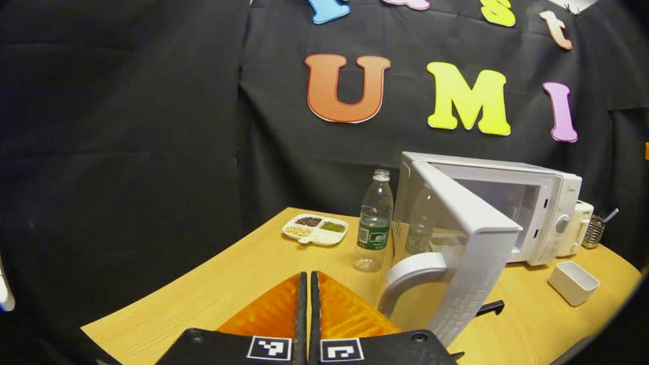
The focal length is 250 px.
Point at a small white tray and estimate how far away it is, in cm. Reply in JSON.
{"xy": [323, 237], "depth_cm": 53.2}
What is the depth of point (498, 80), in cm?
71.3
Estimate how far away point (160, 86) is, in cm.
57.2
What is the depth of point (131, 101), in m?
0.509
